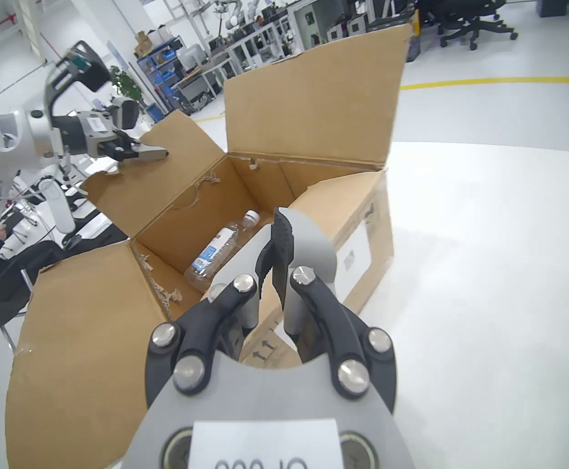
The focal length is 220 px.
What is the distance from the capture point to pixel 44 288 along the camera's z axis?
0.24 m

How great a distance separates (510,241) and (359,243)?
0.718 feet

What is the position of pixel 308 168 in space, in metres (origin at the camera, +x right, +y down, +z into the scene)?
(0.028, -0.083, 0.271)

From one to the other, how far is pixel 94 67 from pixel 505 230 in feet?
1.86

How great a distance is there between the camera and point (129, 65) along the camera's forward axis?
4215 mm

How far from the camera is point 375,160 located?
0.20 metres

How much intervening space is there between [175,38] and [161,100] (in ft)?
4.38

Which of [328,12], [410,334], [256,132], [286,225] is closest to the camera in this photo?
[286,225]

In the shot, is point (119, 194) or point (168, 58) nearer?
point (119, 194)

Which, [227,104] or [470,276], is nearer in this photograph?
[470,276]

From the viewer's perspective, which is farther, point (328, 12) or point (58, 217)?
point (328, 12)

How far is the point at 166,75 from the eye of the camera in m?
4.38

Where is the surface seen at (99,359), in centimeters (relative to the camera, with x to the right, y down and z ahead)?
(-14.5, 9.8, 16.0)

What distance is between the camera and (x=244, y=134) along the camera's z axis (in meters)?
0.34

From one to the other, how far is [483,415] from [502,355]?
2.38 inches

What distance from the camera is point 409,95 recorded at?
1702 mm

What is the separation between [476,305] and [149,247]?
0.46m

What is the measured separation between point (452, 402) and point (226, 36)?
224.91 inches

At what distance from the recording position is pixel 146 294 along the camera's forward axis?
215mm

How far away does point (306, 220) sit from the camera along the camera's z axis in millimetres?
111

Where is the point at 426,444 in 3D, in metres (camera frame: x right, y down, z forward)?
(0.130, 0.193, 0.190)

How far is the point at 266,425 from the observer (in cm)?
4.9

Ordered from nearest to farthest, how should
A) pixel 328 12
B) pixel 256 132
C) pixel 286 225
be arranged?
pixel 286 225 < pixel 256 132 < pixel 328 12
